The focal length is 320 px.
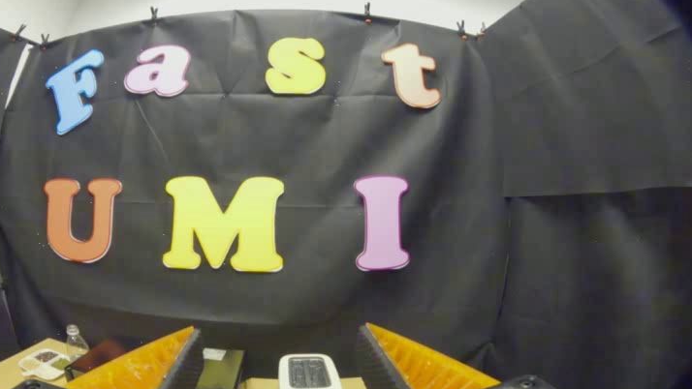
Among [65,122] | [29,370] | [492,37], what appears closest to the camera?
[29,370]

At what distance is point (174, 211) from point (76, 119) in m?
0.550

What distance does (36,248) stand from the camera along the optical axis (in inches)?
25.80

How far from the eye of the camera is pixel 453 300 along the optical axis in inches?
36.11

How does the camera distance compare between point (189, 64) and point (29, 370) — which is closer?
point (29, 370)

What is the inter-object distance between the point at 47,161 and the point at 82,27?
79.7cm

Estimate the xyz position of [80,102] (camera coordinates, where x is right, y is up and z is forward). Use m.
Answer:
(-0.883, 0.396, 0.751)

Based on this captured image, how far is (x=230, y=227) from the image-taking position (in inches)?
32.50

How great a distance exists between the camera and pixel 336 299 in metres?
0.848

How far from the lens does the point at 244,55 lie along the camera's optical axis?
89.6 centimetres

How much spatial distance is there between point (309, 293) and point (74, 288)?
77.4cm

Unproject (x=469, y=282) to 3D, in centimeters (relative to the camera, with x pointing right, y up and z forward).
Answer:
(41.7, -30.6, 93.0)

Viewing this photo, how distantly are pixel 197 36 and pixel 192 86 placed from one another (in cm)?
24.3

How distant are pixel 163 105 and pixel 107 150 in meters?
0.250

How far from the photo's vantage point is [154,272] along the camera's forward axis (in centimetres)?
75.7

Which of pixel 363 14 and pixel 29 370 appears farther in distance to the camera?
pixel 363 14

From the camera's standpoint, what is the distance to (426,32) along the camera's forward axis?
1.043 m

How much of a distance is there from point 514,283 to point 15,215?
1.769 meters

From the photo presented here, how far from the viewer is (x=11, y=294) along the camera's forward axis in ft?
1.908

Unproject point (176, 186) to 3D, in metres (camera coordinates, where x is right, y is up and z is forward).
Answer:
(-0.485, 0.032, 0.811)

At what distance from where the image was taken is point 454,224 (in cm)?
95.0

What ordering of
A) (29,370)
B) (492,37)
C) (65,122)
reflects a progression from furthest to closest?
(492,37), (65,122), (29,370)
